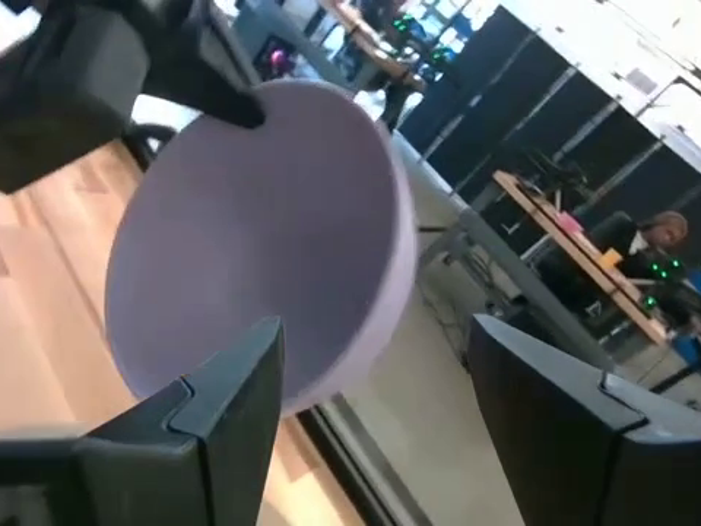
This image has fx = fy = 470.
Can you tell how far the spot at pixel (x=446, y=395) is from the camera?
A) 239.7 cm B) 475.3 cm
A)
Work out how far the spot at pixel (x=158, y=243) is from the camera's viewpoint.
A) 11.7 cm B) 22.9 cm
B)
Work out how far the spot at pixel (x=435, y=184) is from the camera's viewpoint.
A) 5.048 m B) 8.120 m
A)
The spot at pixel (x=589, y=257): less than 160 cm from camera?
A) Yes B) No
B)
